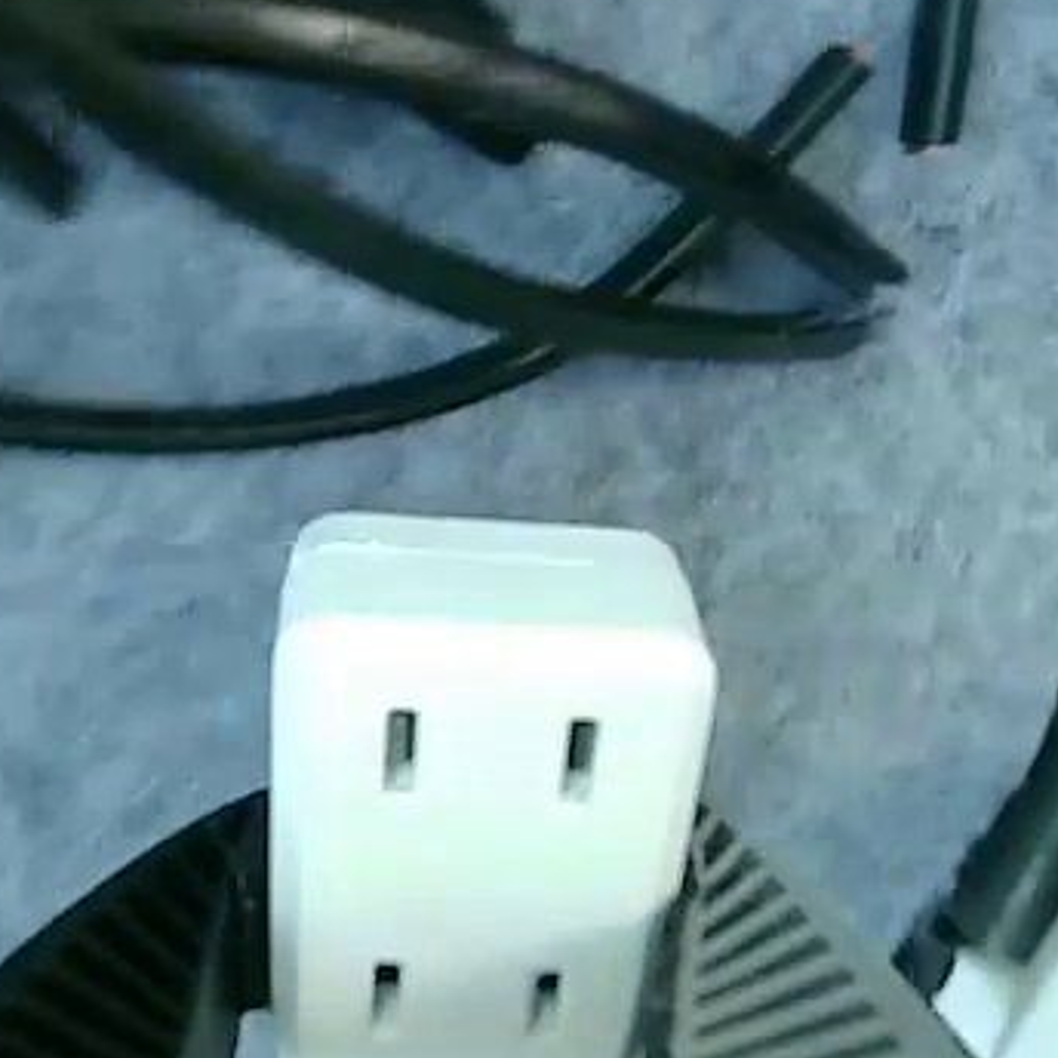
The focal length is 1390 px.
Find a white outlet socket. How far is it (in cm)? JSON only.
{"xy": [481, 798], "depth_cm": 10.4}
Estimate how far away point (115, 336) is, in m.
0.110
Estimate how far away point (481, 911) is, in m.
0.109
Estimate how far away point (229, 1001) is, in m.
0.109
